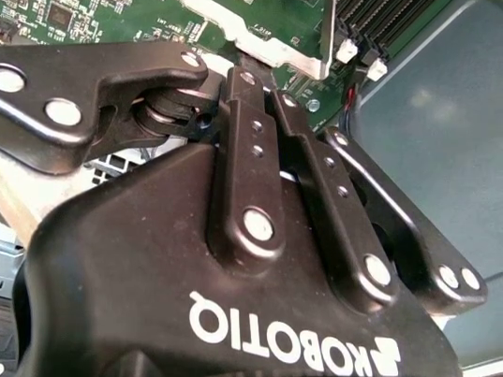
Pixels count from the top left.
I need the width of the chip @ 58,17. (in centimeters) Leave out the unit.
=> 1.0
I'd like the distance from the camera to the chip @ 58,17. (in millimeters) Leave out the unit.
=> 173
